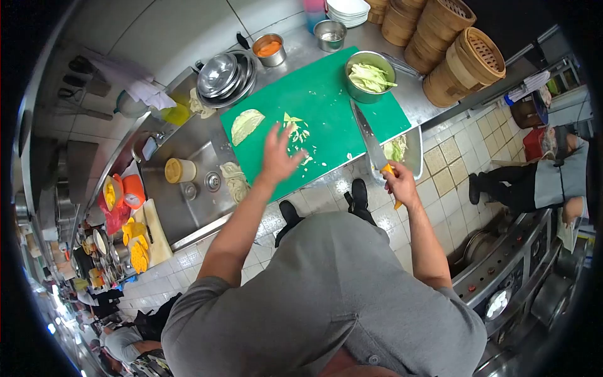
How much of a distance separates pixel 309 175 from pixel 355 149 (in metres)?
0.173

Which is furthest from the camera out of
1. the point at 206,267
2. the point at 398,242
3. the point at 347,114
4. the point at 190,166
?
the point at 398,242

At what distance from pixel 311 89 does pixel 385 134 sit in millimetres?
293

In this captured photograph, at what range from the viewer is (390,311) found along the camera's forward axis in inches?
6.98

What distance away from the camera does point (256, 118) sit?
58.3cm

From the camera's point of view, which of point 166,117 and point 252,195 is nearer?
point 252,195

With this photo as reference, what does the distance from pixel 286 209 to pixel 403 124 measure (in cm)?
112.6

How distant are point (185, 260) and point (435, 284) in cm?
217.7

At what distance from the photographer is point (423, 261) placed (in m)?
0.396

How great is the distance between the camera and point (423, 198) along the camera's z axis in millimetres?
1357

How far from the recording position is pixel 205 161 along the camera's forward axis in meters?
1.054

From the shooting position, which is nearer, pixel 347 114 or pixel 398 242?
pixel 347 114

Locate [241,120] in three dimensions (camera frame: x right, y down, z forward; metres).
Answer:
(-0.205, -0.194, 0.553)

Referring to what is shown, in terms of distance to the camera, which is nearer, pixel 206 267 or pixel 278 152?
pixel 206 267

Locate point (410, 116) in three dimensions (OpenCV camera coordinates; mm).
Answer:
(365, -235, 583)

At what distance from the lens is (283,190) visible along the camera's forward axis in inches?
24.22

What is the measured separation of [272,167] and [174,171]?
738mm

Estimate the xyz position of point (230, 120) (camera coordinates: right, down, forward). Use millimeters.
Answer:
(-282, -230, 644)

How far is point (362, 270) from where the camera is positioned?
255mm

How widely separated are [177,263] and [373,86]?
240.2cm

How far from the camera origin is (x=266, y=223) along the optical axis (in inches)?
61.28

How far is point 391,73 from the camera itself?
0.495 m

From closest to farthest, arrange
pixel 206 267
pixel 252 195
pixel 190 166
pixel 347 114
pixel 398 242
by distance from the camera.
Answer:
pixel 206 267, pixel 252 195, pixel 347 114, pixel 190 166, pixel 398 242
